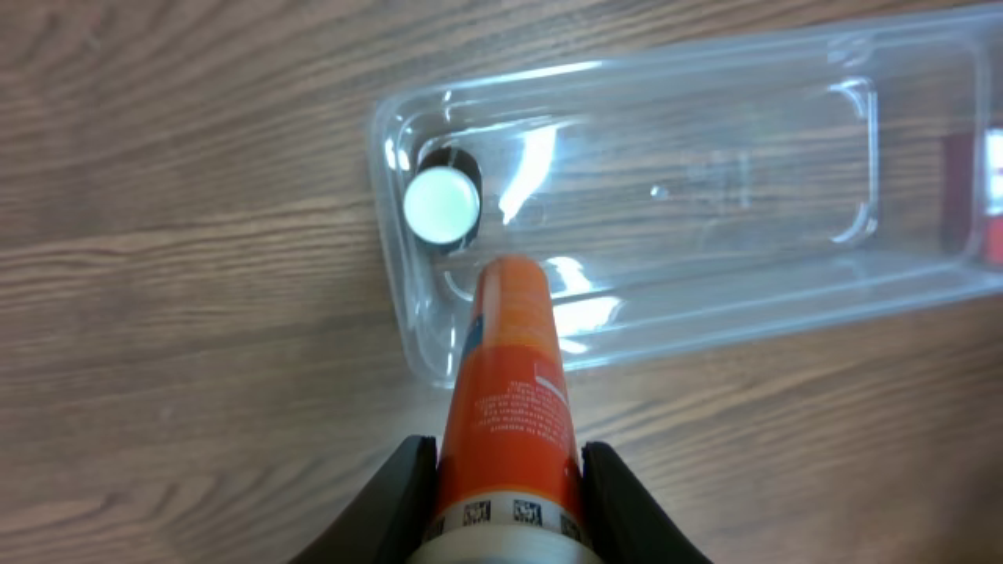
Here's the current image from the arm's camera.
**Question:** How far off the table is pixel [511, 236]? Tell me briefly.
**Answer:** It's 0 mm up.

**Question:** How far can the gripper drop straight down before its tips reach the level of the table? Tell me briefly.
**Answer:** The drop is 231 mm.

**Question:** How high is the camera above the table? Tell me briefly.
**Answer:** The camera is at 319 mm.

